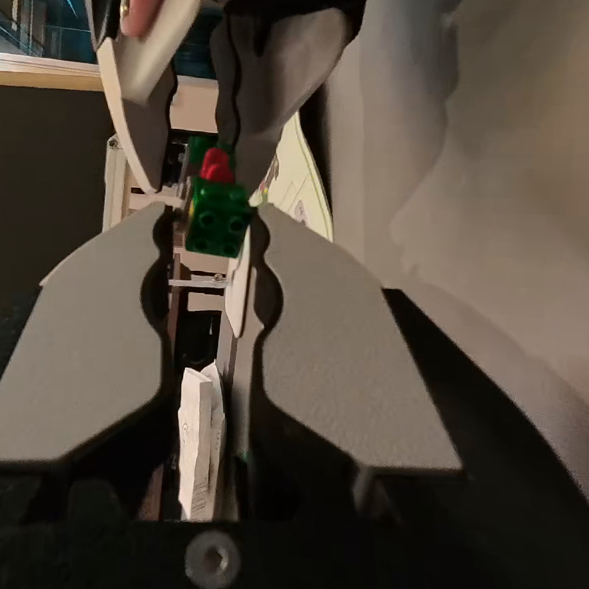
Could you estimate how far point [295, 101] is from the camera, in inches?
6.2 in
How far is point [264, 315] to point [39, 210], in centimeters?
52.4 cm
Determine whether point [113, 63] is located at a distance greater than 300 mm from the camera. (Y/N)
N
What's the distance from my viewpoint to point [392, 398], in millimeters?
79 mm
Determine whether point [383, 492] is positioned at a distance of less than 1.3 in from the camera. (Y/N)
N
